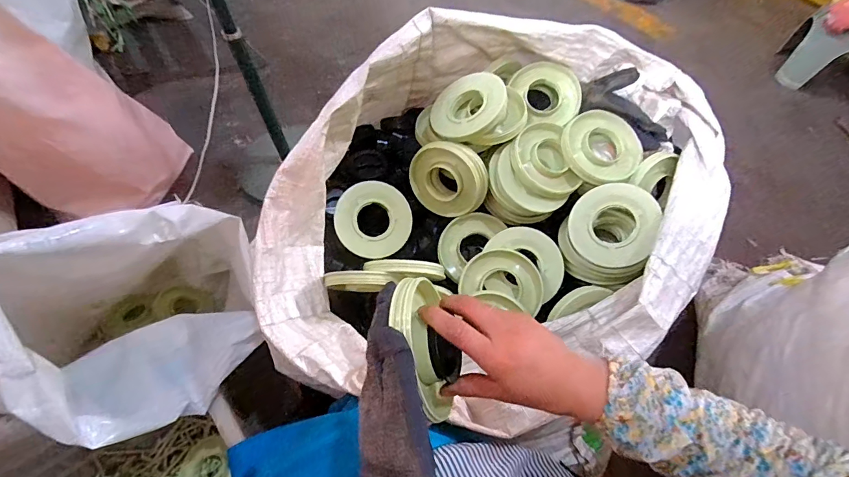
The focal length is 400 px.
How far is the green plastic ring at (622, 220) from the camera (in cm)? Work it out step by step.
Edge pixels: (567, 222), (660, 222)
Actual span ≈ 14.5 cm
Apparent span = 660 − 567 = 93 px
Depth = focal length × actual span ÷ apparent span = 400 × 14.5 ÷ 93 = 62.4 cm
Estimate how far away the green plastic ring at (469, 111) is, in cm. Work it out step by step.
Edge pixels: (431, 106), (506, 106)
Actual span ≈ 12.3 cm
Apparent span = 506 − 431 = 75 px
Depth = focal length × actual span ÷ apparent span = 400 × 12.3 ÷ 75 = 65.6 cm
